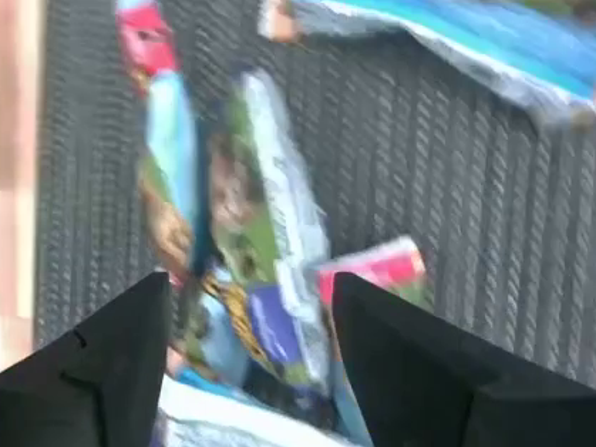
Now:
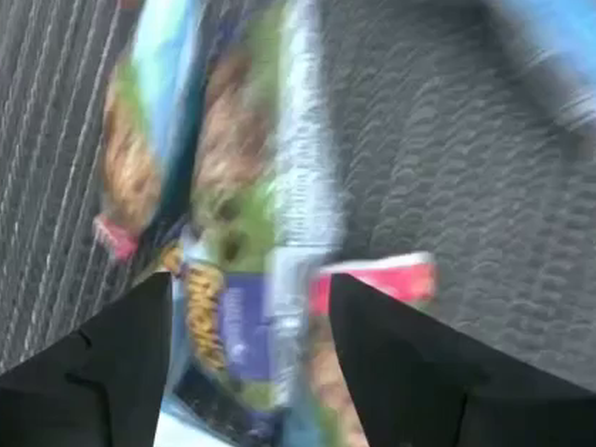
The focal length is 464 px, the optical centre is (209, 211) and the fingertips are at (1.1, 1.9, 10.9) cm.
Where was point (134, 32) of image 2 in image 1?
[146, 128]
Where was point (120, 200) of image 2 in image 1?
[164, 250]
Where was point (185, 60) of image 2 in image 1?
[187, 141]
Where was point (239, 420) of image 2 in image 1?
[288, 395]
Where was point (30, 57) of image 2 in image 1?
[88, 163]
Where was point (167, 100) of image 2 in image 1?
[179, 173]
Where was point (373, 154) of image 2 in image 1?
[349, 169]
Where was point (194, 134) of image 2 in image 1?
[205, 191]
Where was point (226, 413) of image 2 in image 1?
[276, 392]
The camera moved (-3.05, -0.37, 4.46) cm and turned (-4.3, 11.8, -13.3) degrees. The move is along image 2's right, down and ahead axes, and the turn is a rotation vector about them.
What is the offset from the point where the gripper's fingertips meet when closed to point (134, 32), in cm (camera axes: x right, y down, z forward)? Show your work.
Match in image 1: (146, 128)
Lens distortion: small
Corrected for the turn = (146, 128) rotated by (4.3, -11.8, 13.3) degrees = (70, 62)
Shift in x = 70 - 134 = -64 px
Pixels from centre = 70 - 209 = -139 px
Depth = (focal length * move right - pixels from centre * move ahead) / shift = (464 * (-3.05) - (-139) * 4.46) / (-64) = (-1415.2 - (-619.94)) / (-64) = -795.26 / (-64) = 12.4 cm
Right of the camera = (x - centre x) * depth / focal length = (134 - 209) * 12.4 / 464 = -2.0 cm
Down from the camera = (y - centre y) * depth / focal length = (32 - 211) * 12.4 / 464 = -4.8 cm
From the fingertips = (right, down, depth) - fingertips = (-2.0, -4.8, 12.4) - (1.1, 1.9, 10.9) = (-3.1, -6.7, 1.5) cm
Would closing now pinch that exact spot? no
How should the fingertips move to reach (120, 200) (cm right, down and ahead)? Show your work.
Match in image 1: (164, 250)
Lens distortion: small
Corrected for the turn = (164, 250) rotated by (4.3, -11.8, 13.3) degrees = (61, 193)
Shift in x = 61 - 120 = -59 px
Pixels from centre = 61 - 209 = -148 px
Depth = (focal length * move right - pixels from centre * move ahead) / shift = (464 * (-3.05) - (-148) * 4.46) / (-59) = (-1415.2 - (-660.08)) / (-59) = -755.12 / (-59) = 12.8 cm
Right of the camera = (x - centre x) * depth / focal length = (120 - 209) * 12.8 / 464 = -2.5 cm
Down from the camera = (y - centre y) * depth / focal length = (200 - 211) * 12.8 / 464 = -0.3 cm
From the fingertips = (right, down, depth) - fingertips = (-2.5, -0.3, 12.8) - (1.1, 1.9, 10.9) = (-3.6, -2.2, 1.9) cm
Would closing now pinch that exact spot? no
